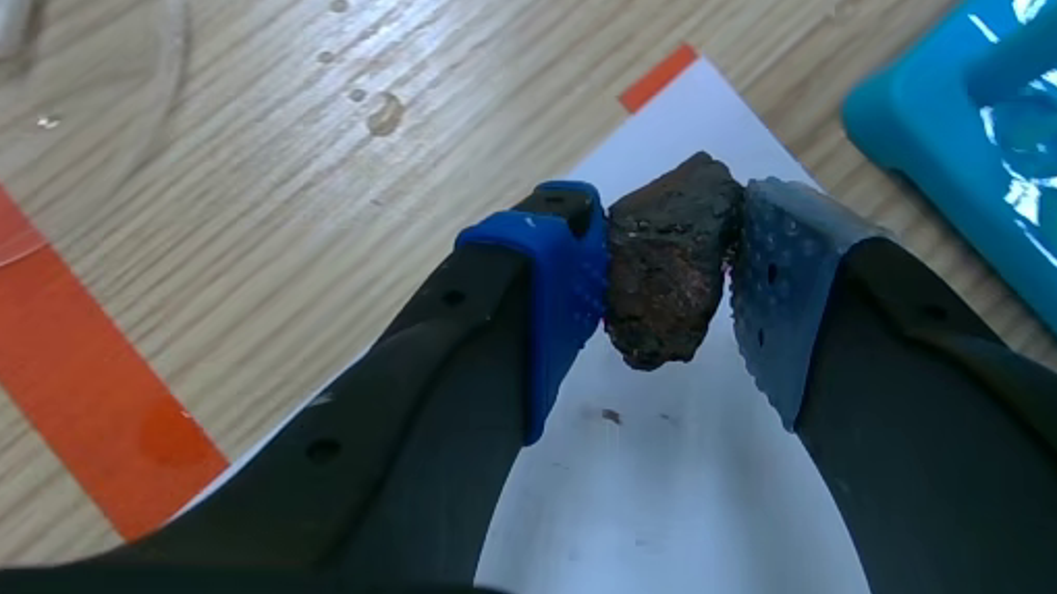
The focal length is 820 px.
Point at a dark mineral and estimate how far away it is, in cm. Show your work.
Location: (673, 235)
Endpoints: (611, 259), (725, 263)
Span in pixels = √((725 - 611)² + (263 - 259)²) = 114 px
Actual span ≈ 1.8 cm
Distance = focal length · actual span / span in pixels = 820 · 1.8 / 114 = 12.9 cm
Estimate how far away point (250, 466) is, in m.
0.07
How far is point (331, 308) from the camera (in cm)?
14.6
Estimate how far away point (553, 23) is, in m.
0.16
